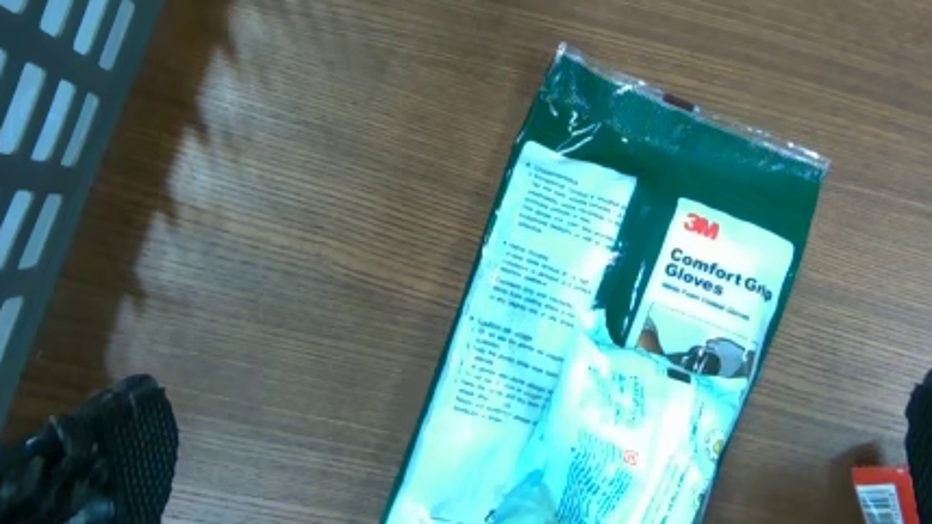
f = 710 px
From the fingertips, the distance to the pack at (650, 314) comes to 21.0 cm.
